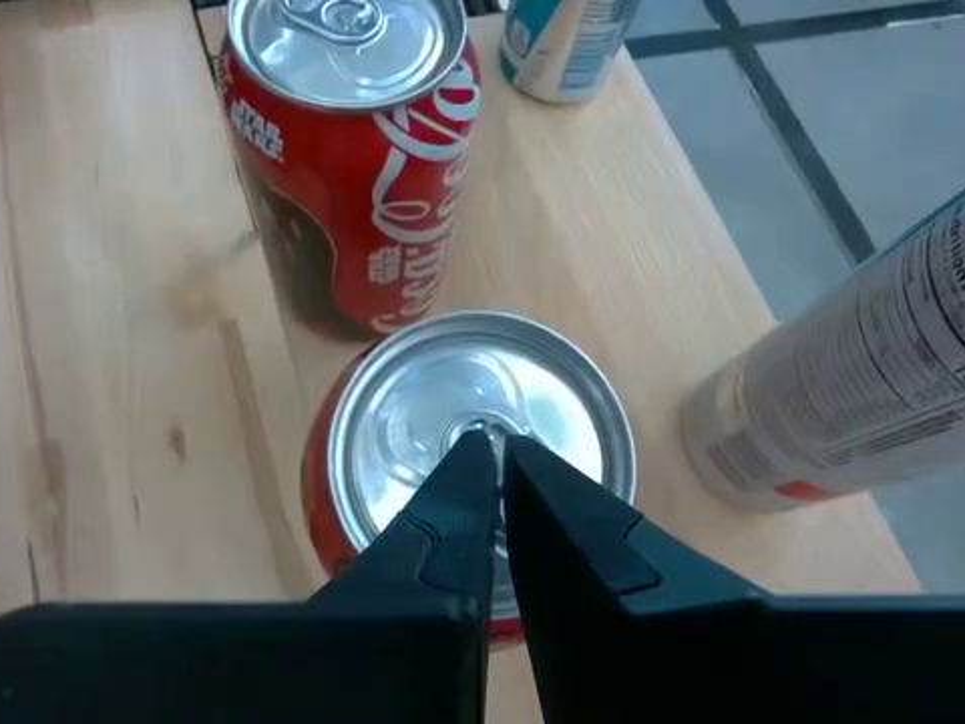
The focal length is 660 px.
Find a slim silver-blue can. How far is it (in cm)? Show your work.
Position in the image: (565, 33)
Edges: (501, 51), (616, 51)
Apparent size = 616 - 501 = 115 px
True size ≈ 5.0 cm
Depth = focal length × true size / apparent size = 660 × 5.0 / 115 = 28.7 cm
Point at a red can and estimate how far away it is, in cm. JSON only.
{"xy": [346, 71], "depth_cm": 14.3}
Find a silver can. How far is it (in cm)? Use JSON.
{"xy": [927, 375], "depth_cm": 13.9}
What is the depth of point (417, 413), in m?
0.12
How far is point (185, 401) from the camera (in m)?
0.38
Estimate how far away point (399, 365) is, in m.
0.12
